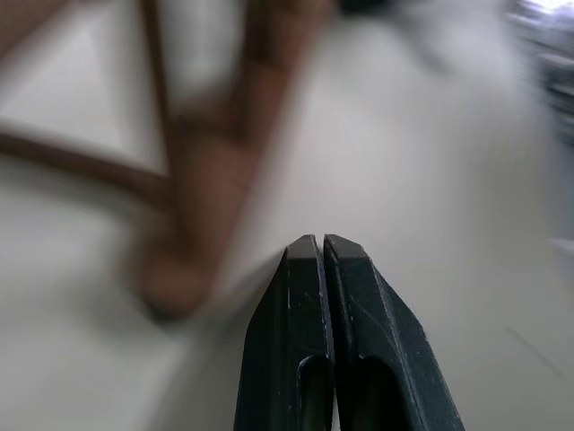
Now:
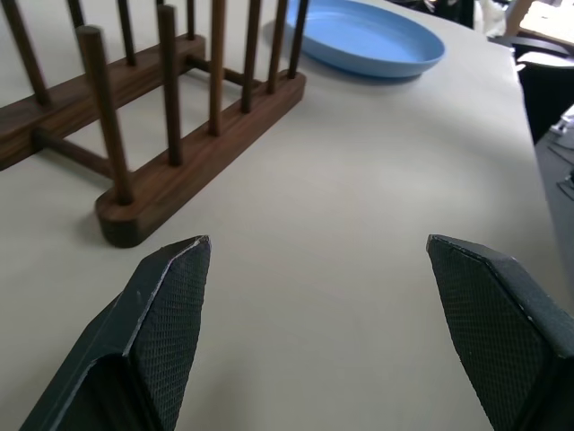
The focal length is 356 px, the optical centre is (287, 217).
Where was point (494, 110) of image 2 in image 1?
out of view
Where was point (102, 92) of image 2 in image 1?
moved
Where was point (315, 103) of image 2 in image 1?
out of view
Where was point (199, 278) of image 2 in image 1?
on the gripper
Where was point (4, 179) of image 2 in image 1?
out of view
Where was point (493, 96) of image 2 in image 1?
out of view
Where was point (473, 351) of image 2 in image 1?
on the gripper
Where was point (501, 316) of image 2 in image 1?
on the gripper
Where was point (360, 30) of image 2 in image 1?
out of view
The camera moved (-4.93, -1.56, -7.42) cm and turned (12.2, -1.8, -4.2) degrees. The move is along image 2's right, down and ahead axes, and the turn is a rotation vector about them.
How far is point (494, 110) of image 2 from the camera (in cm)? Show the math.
In image 1: out of view, so can't triangulate
Estimated depth ≈ 37.4 cm
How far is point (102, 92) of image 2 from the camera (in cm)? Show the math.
In image 1: it moved, so can't triangulate
Estimated depth ≈ 13.2 cm
